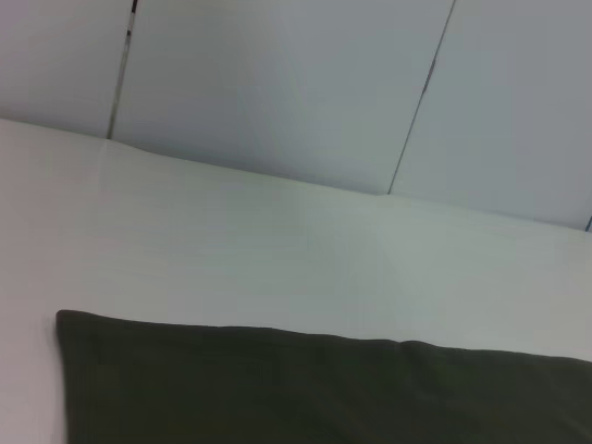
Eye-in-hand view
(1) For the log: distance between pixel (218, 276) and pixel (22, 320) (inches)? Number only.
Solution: 6.7
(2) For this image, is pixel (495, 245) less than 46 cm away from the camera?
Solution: no
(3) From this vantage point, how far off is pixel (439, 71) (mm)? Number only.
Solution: 916
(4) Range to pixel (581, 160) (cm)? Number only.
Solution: 105.5
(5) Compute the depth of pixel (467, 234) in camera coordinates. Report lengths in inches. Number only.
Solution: 34.5
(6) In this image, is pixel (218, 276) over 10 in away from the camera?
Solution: yes
